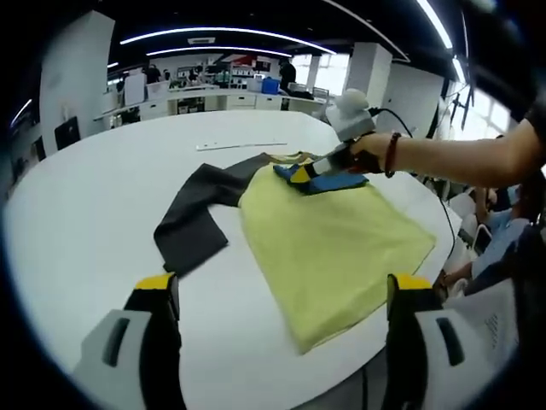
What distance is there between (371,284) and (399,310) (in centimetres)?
17.7

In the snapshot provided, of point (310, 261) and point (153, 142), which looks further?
point (153, 142)

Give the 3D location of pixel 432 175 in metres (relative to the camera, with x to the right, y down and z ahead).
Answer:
(0.213, -0.037, 0.185)

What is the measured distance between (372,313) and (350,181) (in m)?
0.311

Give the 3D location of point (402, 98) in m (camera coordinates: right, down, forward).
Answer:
(3.196, -2.722, 3.392)

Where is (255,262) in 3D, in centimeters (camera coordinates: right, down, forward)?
(-3.4, 7.9, 22.2)

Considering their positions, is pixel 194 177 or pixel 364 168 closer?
pixel 364 168

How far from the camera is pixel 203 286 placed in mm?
181

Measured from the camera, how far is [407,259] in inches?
9.90

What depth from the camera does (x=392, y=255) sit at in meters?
0.256

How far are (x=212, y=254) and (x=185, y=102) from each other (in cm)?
458.4

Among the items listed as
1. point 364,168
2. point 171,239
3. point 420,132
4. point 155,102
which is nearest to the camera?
point 171,239

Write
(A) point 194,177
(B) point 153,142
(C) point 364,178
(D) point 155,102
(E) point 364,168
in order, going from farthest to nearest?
1. (D) point 155,102
2. (B) point 153,142
3. (C) point 364,178
4. (A) point 194,177
5. (E) point 364,168

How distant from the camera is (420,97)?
2950 millimetres

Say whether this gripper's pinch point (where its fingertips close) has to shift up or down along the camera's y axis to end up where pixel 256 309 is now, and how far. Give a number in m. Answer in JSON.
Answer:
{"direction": "down", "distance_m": 0.069}

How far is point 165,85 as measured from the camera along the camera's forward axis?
143.8cm

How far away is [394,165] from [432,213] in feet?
1.120

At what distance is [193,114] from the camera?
83.5cm

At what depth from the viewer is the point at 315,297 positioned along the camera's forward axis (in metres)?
0.192

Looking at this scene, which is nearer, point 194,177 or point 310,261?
point 310,261

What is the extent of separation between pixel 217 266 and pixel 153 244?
107 mm

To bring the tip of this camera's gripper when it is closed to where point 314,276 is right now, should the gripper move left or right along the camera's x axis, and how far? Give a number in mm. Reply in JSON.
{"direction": "right", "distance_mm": 45}

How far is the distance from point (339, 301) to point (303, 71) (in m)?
7.041

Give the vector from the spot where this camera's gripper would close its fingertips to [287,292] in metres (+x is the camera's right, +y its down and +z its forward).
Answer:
(0.009, 0.057, 0.070)

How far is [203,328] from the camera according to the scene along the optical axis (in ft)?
0.465

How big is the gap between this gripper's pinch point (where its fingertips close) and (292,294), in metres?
0.092

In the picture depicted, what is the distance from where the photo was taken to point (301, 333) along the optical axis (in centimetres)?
15.4
